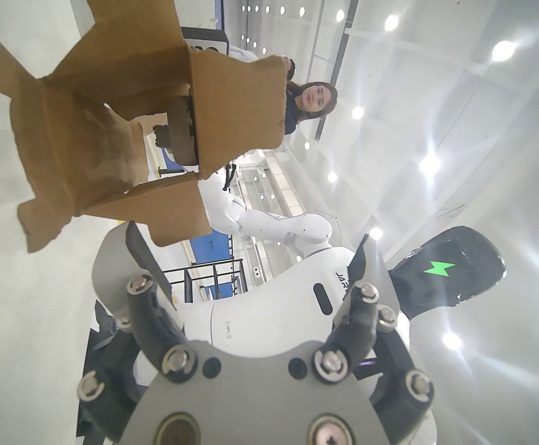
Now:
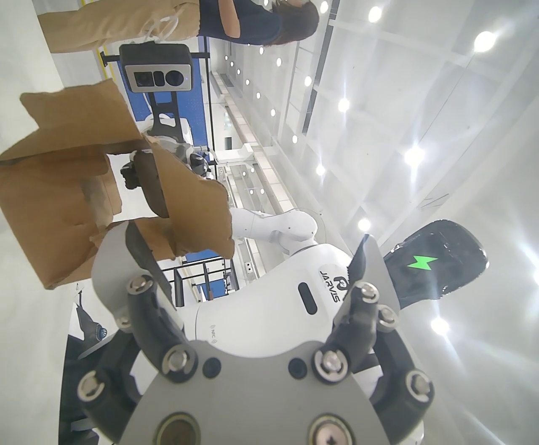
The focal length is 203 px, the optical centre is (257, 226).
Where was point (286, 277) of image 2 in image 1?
[301, 277]
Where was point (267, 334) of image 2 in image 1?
[281, 333]
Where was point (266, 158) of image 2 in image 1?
[278, 164]
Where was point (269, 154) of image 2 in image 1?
[281, 159]
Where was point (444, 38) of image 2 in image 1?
[461, 48]
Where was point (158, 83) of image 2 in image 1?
moved
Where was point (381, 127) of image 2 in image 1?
[396, 135]
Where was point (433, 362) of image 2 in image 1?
[444, 378]
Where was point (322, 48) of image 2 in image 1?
[337, 56]
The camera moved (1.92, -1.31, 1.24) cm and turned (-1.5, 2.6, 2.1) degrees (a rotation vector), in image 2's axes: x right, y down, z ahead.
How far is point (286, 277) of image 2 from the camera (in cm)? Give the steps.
Same point in image 1: (301, 277)
Lens distortion: small
With the camera's turn undone = (301, 277) rotated by (1.5, -2.6, -2.1) degrees = (293, 270)
Shift in x = 293 - 286 = 7 px, too small to triangulate
Estimated depth ≈ 47.9 cm
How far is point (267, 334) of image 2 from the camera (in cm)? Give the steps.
Same point in image 1: (281, 333)
Lens distortion: small
With the camera's turn undone = (281, 333) rotated by (1.5, -2.6, -2.1) degrees = (275, 325)
Shift in y = 325 - 334 = -9 px, too small to triangulate
Estimated depth ≈ 42.6 cm
